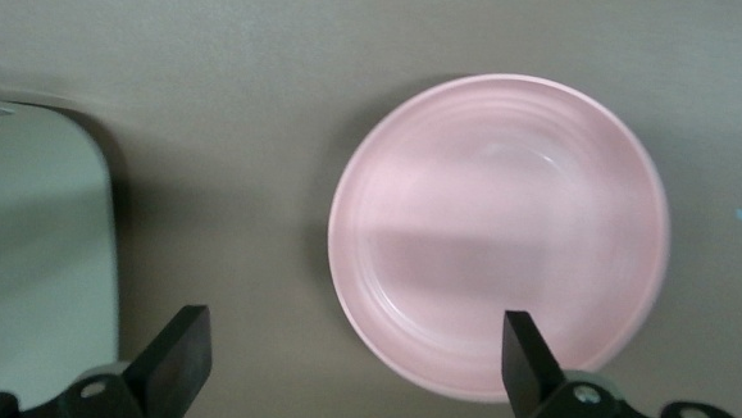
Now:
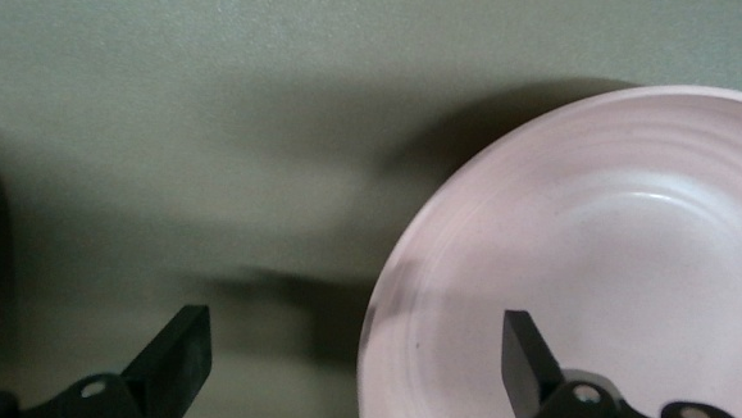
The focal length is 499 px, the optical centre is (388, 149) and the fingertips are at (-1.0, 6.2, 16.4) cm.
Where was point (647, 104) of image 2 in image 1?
[481, 86]
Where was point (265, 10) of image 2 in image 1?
[267, 48]
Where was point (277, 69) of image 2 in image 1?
[275, 80]
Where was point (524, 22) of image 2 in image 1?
[416, 44]
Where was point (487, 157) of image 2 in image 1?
[389, 120]
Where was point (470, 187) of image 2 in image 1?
[384, 141]
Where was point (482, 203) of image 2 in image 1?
[394, 150]
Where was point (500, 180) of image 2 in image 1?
[402, 135]
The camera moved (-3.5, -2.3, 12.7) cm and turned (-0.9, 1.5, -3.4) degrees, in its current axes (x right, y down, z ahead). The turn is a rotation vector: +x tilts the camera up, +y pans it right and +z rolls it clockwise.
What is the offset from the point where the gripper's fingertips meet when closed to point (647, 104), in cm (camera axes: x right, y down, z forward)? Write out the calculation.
Match in image 1: (481, 86)
Lens distortion: small
Corrected for the turn = (481, 86) rotated by (0.9, -1.5, 3.4) degrees = (472, 84)
Disparity in x = 472 - 647 = -175 px
Pixels from centre = 472 - 388 = 84 px
Depth = (focal length × move right - pixels from centre × move ahead) / disparity = (499 × (-3.5) - 84 × 12.7) / (-175) = (-1746.5 - 1066.8) / (-175) = -2813.3 / (-175) = 16.1 cm
Right of the camera ≈ 8.5 cm
Down from the camera ≈ -1.5 cm
Offset = (right, down, depth) - fingertips = (8.5, -1.5, 16.1) - (-1.0, 6.2, 16.4) = (9.5, -7.7, -0.3) cm
Would closing now pinch that exact spot? no
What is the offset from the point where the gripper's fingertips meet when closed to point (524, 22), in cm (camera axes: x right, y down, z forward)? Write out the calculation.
Match in image 1: (416, 44)
Lens distortion: small
Corrected for the turn = (416, 44) rotated by (0.9, -1.5, 3.4) degrees = (409, 37)
Disparity in x = 409 - 524 = -115 px
Pixels from centre = 409 - 388 = 21 px
Depth = (focal length × move right - pixels from centre × move ahead) / disparity = (499 × (-3.5) - 21 × 12.7) / (-115) = (-1746.5 - 266.7) / (-115) = -2013.2 / (-115) = 17.5 cm
Right of the camera = (x - centre x) × depth / focal length = (524 - 388) × 17.5 / 499 = 4.8 cm
Down from the camera = (y - centre y) × depth / focal length = (22 - 149) × 17.5 / 499 = -4.5 cm
Offset = (right, down, depth) - fingertips = (4.8, -4.5, 17.5) - (-1.0, 6.2, 16.4) = (5.8, -10.7, 1.1) cm
Would closing now pinch that exact spot? no
